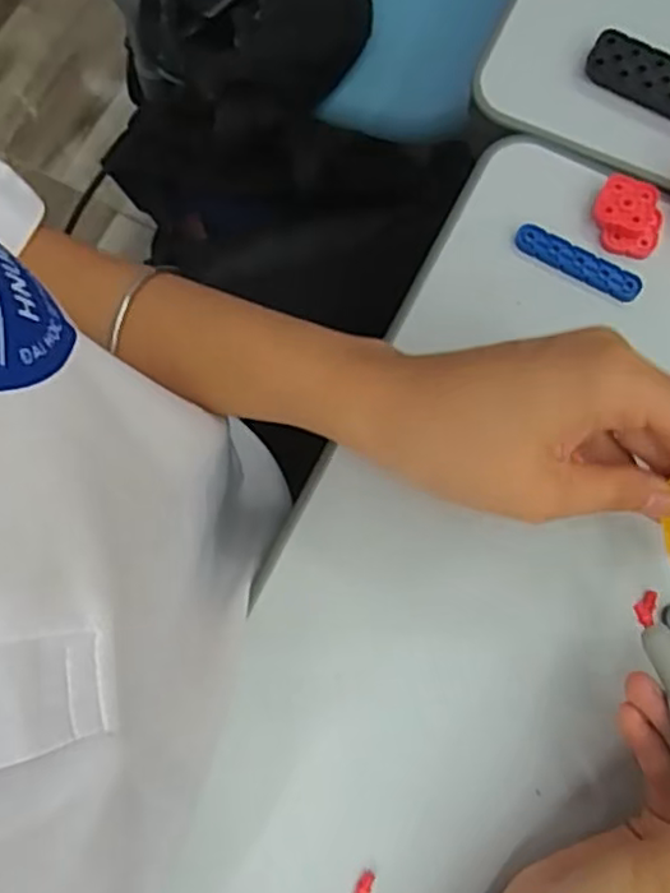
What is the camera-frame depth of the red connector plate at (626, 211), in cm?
35.7
